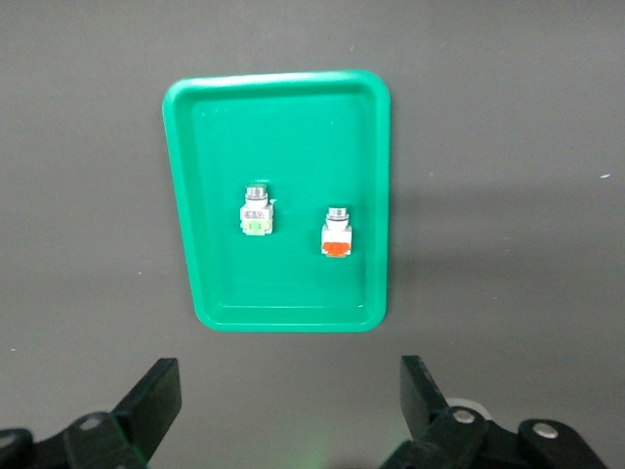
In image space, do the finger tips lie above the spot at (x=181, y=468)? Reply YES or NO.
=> YES
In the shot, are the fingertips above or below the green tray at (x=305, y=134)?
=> below
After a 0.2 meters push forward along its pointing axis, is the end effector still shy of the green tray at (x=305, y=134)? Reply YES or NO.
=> YES
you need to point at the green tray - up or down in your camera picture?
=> up
